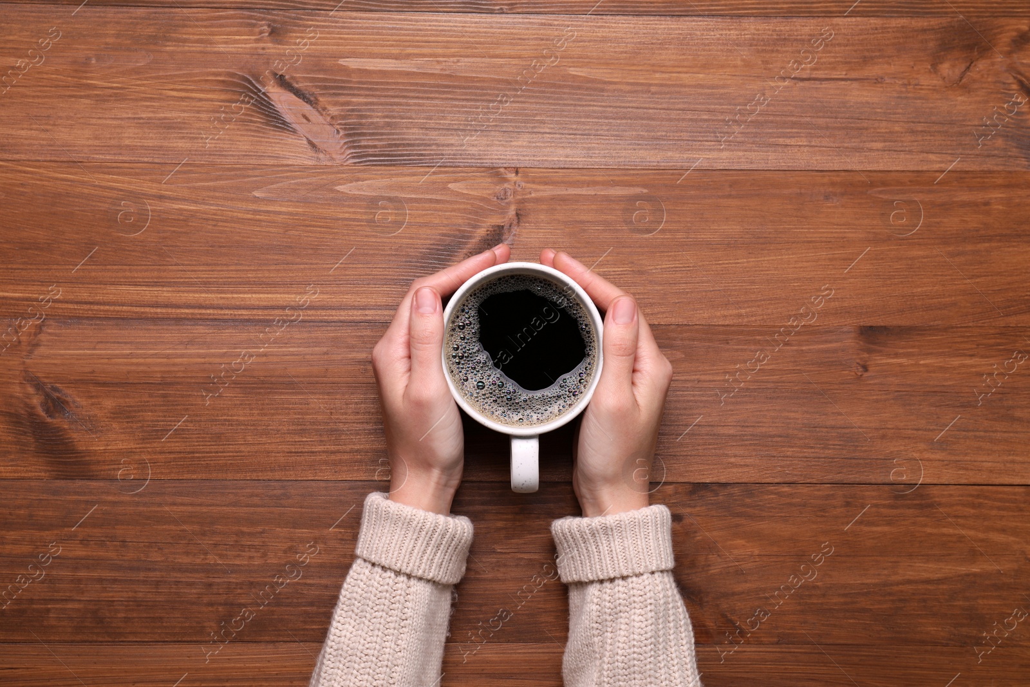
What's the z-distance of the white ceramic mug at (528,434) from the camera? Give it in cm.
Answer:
From the viewpoint of this photo, the white ceramic mug at (528,434) is 37.8 cm away.
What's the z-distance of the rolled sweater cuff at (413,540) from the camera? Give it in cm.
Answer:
From the viewpoint of this photo, the rolled sweater cuff at (413,540) is 41.1 cm away.
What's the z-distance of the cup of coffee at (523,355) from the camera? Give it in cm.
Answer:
From the viewpoint of this photo, the cup of coffee at (523,355) is 40.9 cm away.
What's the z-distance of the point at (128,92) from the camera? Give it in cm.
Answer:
From the viewpoint of this photo, the point at (128,92) is 45.1 cm away.
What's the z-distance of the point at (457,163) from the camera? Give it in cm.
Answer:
From the viewpoint of this photo, the point at (457,163) is 44.9 cm away.
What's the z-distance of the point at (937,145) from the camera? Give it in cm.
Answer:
From the viewpoint of this photo, the point at (937,145) is 45.9 cm away.
